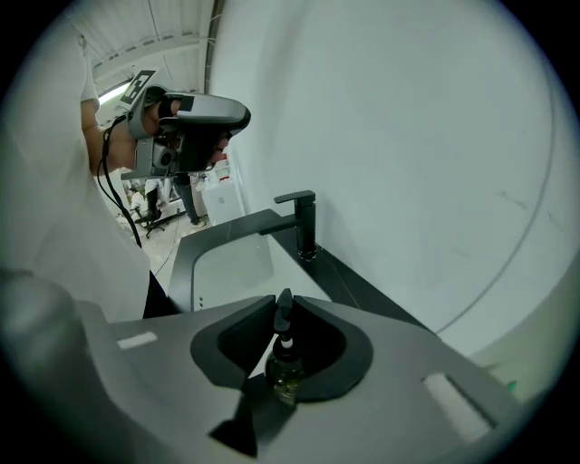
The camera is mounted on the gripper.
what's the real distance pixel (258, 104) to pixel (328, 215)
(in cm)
About 56.2 centimetres
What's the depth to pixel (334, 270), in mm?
About 345 millimetres
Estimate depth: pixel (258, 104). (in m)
About 0.460 metres
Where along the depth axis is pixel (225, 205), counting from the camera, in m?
About 1.495 metres
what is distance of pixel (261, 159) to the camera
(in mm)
About 627 millimetres
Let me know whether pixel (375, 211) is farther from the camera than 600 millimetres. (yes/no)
No
